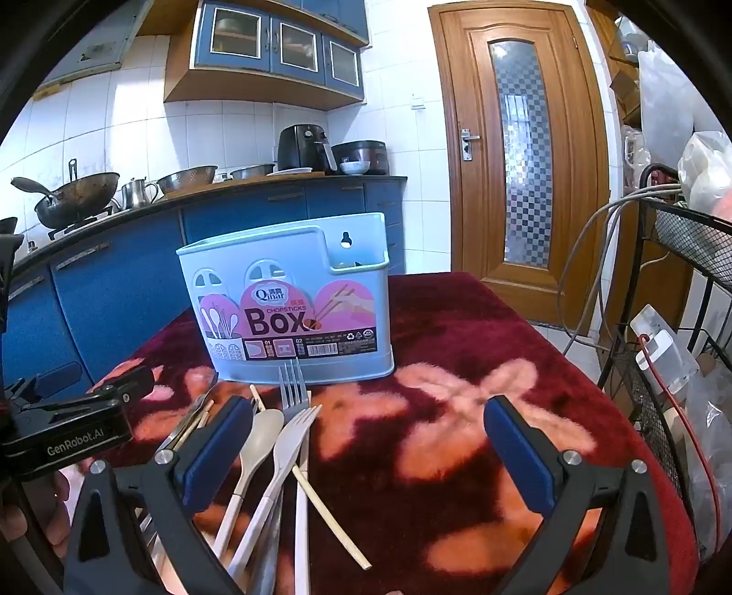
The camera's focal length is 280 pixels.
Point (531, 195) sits 115 cm from the camera.
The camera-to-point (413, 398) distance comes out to 22 cm.
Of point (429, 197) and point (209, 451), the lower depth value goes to point (209, 451).
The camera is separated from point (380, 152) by 133 cm.
